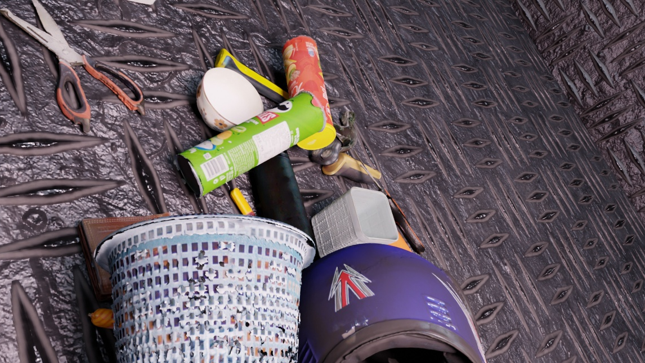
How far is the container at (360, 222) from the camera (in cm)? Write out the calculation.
Opposite edges: (312, 226), (391, 211)
Real size parallel to the image plane ≈ 13.5 cm
Size in pixels = sqrt((391 - 312)^2 + (226 - 211)^2) = 80 px
Focal length ≈ 520 px
Depth = focal length * real size / size in pixels = 520 * 13.5 / 80 = 87.8 cm
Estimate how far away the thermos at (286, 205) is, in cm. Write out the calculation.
Opposite edges: (281, 152), (313, 247)
Real size parallel to the image plane ≈ 15.7 cm
Size in pixels = sqrt((313 - 281)^2 + (247 - 152)^2) = 100 px
Depth = focal length * real size / size in pixels = 520 * 15.7 / 100 = 81.6 cm
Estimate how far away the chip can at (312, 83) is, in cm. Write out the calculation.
Opposite edges: (300, 35), (319, 149)
Real size parallel to the image plane ≈ 20.9 cm
Size in pixels = sqrt((319 - 300)^2 + (149 - 35)^2) = 116 px
Depth = focal length * real size / size in pixels = 520 * 20.9 / 116 = 93.7 cm
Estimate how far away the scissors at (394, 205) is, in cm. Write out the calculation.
Opposite edges: (357, 156), (418, 253)
Real size parallel to the image plane ≈ 21.3 cm
Size in pixels = sqrt((418 - 357)^2 + (253 - 156)^2) = 115 px
Depth = focal length * real size / size in pixels = 520 * 21.3 / 115 = 96.3 cm
